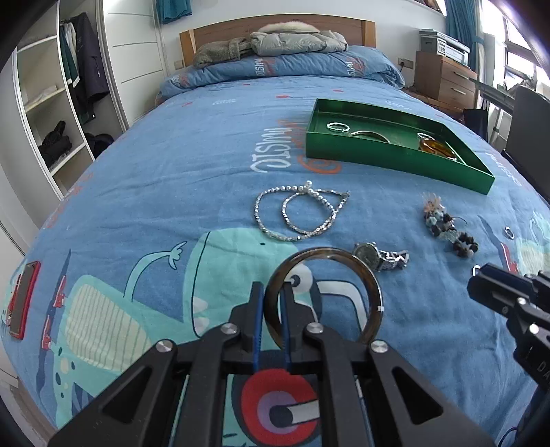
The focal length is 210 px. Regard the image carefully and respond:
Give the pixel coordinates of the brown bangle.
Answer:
[364,275]

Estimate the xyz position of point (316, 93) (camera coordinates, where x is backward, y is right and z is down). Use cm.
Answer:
(-56.8, 14.5, -45.0)

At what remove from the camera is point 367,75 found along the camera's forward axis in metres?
0.942

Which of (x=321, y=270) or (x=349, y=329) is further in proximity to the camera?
(x=321, y=270)

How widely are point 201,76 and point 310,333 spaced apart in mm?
1376

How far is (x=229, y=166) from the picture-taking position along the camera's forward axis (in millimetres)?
257

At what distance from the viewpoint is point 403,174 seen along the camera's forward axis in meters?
0.221

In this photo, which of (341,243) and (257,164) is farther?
(257,164)

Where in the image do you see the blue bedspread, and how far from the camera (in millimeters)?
[171,179], 259 millimeters

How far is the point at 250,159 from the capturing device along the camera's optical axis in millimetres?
261

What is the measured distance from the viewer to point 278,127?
33.8 centimetres

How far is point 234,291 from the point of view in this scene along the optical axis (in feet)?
0.498

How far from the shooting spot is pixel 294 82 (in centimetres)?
73.8

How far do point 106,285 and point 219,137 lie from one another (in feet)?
0.949

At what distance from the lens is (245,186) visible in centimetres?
22.6

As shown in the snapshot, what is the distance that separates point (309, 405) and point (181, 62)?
6.915 feet

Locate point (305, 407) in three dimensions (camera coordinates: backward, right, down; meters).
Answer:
(-0.096, 0.021, 0.109)

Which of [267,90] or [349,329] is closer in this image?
[349,329]

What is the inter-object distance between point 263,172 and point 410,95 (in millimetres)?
1653
